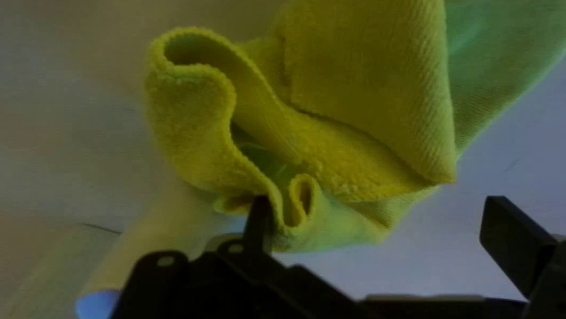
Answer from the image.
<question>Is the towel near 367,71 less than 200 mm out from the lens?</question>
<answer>yes</answer>
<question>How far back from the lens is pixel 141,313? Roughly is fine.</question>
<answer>around 91 mm</answer>
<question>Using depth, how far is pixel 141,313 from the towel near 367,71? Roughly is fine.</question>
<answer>around 118 mm</answer>
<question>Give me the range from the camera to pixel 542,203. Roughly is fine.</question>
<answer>around 247 mm</answer>
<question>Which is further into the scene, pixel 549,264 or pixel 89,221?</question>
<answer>pixel 89,221</answer>
